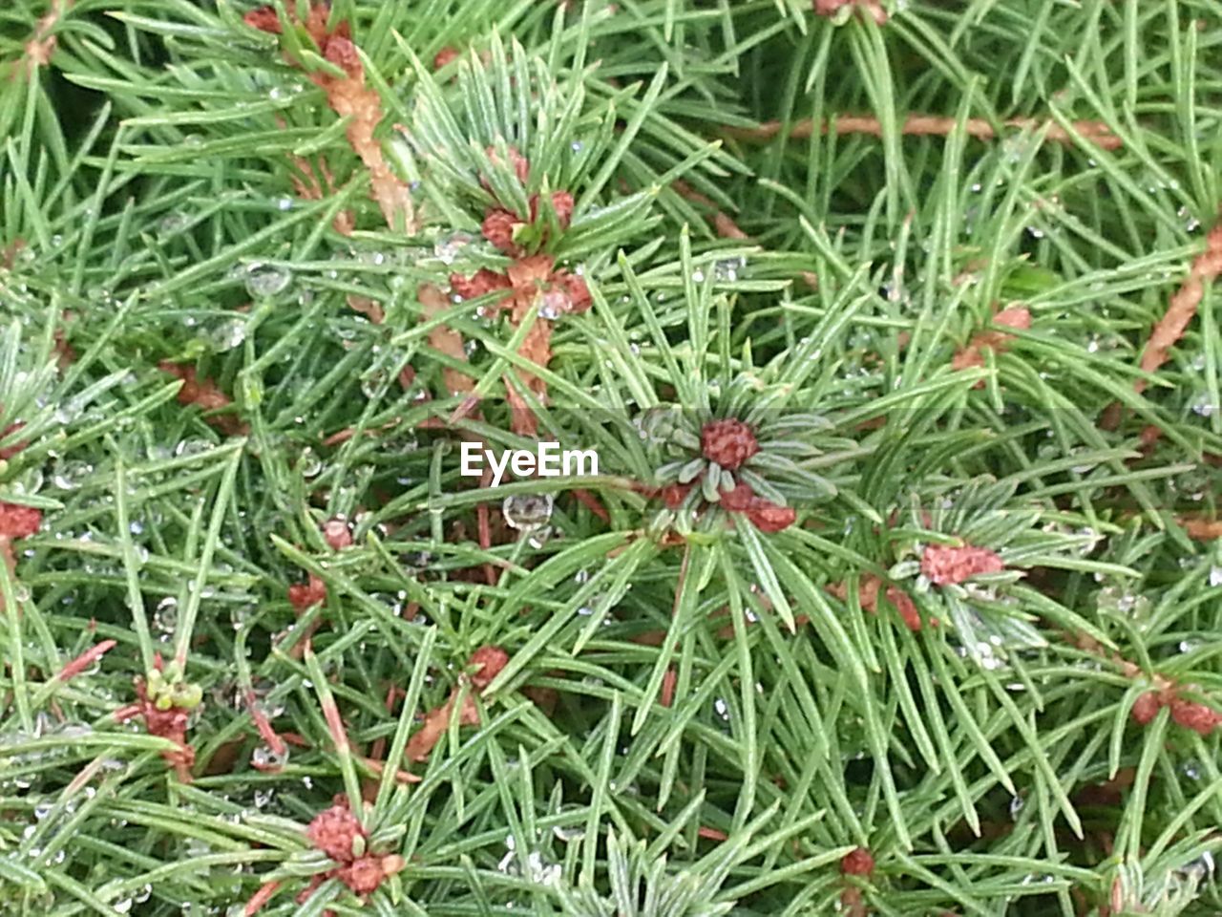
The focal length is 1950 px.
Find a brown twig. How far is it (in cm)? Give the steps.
Pixel: (933, 130)
Edge pixels: (727, 130), (1120, 140)
Size in pixels = √((1120 - 727)² + (140 - 130)²) = 393 px
Physical size ≈ 2.7 cm
Distance = focal length × physical size / size in pixels = 1950 × 2.7 / 393 = 13.4 cm
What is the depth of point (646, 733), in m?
0.112
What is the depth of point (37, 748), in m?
0.102
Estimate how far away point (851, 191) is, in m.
0.139
